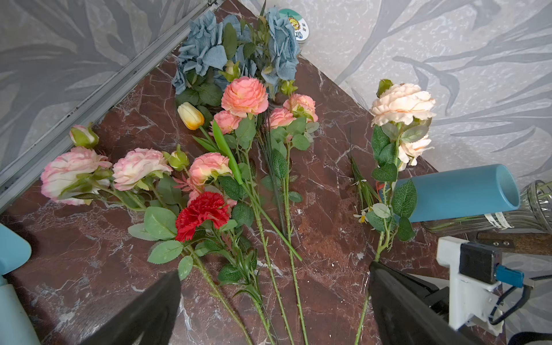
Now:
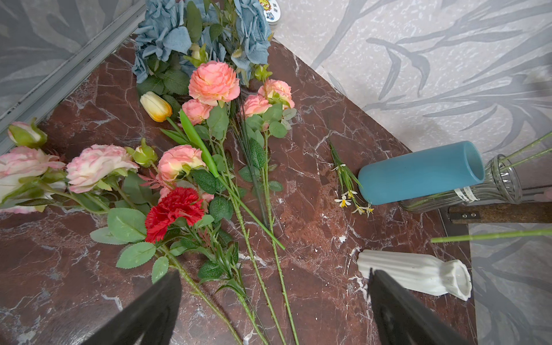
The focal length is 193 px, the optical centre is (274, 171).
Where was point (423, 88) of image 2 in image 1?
[451, 107]
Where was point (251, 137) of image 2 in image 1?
[275, 148]
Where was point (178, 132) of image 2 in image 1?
[208, 140]
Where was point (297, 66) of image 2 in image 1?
[321, 81]
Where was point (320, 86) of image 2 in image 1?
[344, 101]
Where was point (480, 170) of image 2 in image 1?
[515, 196]
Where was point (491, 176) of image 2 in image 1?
[527, 202]
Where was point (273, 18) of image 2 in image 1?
[302, 37]
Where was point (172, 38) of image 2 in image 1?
[210, 55]
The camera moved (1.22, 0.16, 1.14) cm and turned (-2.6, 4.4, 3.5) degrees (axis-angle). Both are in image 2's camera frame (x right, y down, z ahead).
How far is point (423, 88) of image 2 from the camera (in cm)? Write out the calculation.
Same point in image 1: (451, 107)
Lens distortion: small
With the camera's turn undone = (451, 107) rotated by (2.6, -4.4, -3.5) degrees = (424, 92)
Parallax in y = 92 - 88 = 4 px, too small to triangulate
Estimated depth ≈ 50.8 cm
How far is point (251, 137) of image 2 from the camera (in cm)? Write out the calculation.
Same point in image 1: (275, 148)
Lens distortion: small
With the camera's turn undone = (275, 148) rotated by (2.6, -4.4, -3.5) degrees = (258, 139)
Parallax in x = 258 - 251 = 7 px, too small to triangulate
Estimated depth ≈ 37.2 cm
